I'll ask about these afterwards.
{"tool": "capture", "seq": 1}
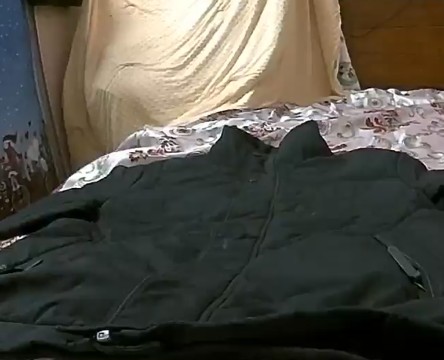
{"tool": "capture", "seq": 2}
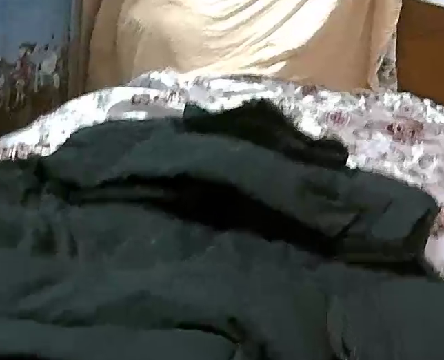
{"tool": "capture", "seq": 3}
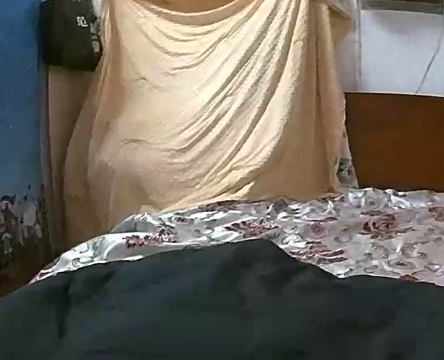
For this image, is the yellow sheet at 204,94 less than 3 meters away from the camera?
Yes.
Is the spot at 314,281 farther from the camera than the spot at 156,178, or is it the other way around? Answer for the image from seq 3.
The spot at 156,178.
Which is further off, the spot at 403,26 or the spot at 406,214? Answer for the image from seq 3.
The spot at 403,26.
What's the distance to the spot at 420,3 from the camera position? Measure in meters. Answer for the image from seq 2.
1.67 meters.
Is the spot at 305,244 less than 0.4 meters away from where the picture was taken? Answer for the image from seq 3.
No.
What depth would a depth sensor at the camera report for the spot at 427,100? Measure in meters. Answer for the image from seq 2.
1.59 meters.
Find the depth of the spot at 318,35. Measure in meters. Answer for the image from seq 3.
1.98 meters.
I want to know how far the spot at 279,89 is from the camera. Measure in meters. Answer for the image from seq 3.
1.83 meters.
